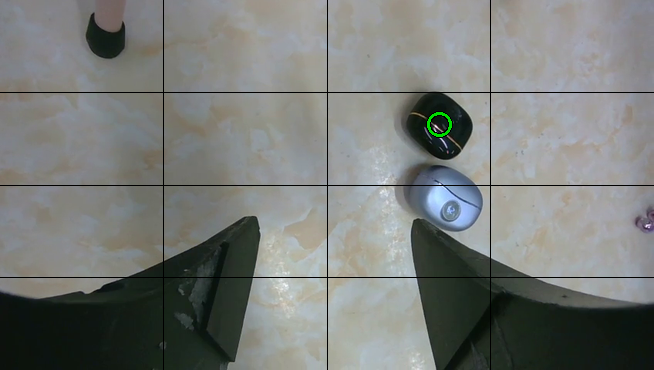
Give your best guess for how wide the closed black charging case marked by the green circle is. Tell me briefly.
My estimate is 0.052 meters.
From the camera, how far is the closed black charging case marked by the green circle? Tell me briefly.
I'd estimate 0.258 meters.
